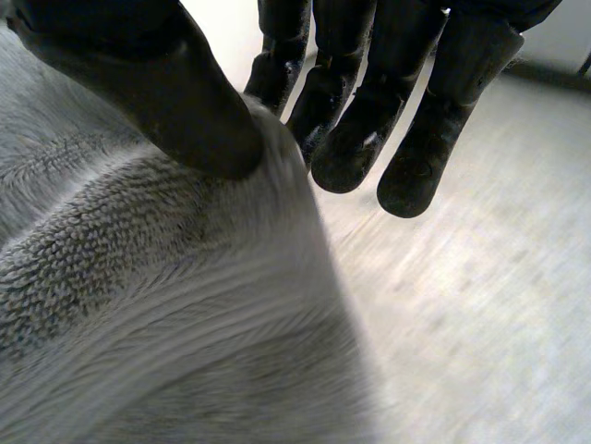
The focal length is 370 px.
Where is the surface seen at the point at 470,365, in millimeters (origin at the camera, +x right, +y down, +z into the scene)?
(251, 207, 509)

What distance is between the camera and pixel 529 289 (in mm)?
575

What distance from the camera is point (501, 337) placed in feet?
1.741

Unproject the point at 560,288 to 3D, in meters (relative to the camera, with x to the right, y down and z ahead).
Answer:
(0.426, 0.110, 0.571)

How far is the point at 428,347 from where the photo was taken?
53.2 centimetres

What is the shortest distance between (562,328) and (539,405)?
0.126 meters

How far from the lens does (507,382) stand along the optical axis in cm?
48.9

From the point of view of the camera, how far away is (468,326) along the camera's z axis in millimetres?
547

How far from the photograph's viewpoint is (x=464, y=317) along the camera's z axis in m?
0.556

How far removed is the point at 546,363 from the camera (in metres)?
0.500

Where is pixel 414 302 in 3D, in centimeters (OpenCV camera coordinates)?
(19.5, 13.3, 58.1)

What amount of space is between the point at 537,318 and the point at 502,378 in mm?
117

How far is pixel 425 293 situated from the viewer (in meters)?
0.589

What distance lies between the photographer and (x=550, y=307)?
1.809 ft
